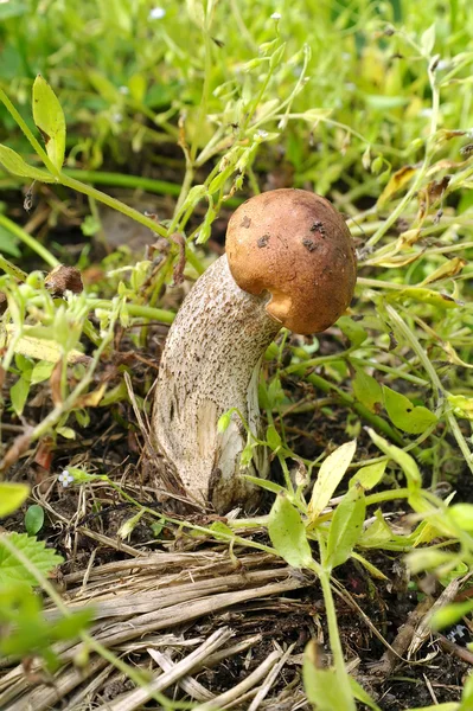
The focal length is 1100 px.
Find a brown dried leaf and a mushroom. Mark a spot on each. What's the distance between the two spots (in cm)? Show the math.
Brown dried leaf: pixel (432, 194), depth ≈ 38.2 cm
Mushroom: pixel (237, 338), depth ≈ 36.8 cm
Offset across the image ≈ 8.4 cm
Depth offset = 38.2 − 36.8 = 1.4 cm
Straight-line distance = √(offset across the image² + depth offset²) = √(8.4² + 1.4²) = 8.5 cm
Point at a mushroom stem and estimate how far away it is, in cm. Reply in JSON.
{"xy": [213, 390], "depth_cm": 37.7}
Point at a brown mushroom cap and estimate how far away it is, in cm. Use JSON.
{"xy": [293, 257], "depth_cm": 33.8}
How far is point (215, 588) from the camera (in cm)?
35.3
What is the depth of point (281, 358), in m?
0.411
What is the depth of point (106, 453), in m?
0.410
